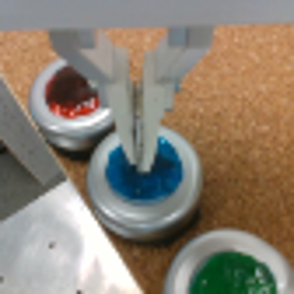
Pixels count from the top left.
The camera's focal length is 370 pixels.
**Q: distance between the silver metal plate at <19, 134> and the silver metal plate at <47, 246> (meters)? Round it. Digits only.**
0.75

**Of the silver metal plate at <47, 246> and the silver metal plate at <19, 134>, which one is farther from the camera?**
silver metal plate at <19, 134>

